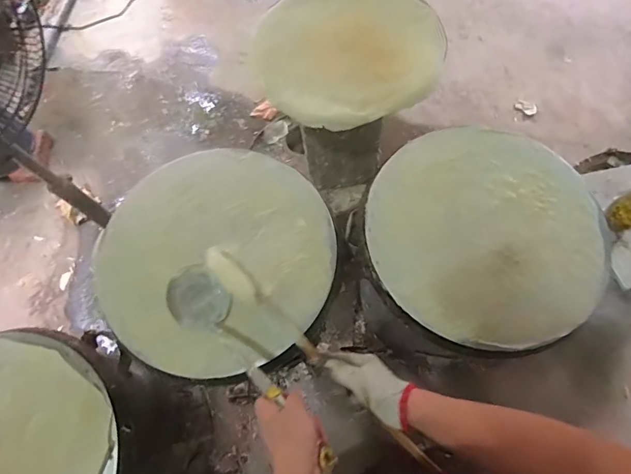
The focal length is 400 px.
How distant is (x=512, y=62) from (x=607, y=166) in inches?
38.27

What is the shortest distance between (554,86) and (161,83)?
181.3 centimetres

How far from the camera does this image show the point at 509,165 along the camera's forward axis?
0.698 meters

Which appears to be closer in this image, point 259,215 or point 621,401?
point 259,215

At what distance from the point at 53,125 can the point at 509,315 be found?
197.0 cm

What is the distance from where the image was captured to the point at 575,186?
2.260ft

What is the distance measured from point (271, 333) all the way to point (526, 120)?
162.2cm

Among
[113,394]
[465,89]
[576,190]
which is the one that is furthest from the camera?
[465,89]

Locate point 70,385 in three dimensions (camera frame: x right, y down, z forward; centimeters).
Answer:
(-36.7, 22.2, 60.0)

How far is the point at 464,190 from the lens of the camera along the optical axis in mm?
691

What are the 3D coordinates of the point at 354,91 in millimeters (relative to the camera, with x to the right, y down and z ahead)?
(76, -286, 786)

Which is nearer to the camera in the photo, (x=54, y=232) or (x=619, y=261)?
(x=619, y=261)

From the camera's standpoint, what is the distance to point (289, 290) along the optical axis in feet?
2.059

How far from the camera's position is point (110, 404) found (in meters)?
0.598

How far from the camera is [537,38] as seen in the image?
1.851m

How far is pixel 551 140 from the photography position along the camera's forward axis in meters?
1.683

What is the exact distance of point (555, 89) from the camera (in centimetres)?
179.8

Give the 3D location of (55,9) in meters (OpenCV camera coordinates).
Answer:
(-1.398, -1.220, 2.150)

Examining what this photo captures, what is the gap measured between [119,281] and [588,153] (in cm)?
164.0

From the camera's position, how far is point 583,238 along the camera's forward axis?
643mm

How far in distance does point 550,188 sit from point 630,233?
1.614 ft

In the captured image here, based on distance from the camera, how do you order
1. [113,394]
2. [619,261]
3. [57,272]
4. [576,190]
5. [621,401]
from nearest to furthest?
[113,394] < [576,190] < [619,261] < [621,401] < [57,272]

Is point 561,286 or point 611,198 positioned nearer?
point 561,286
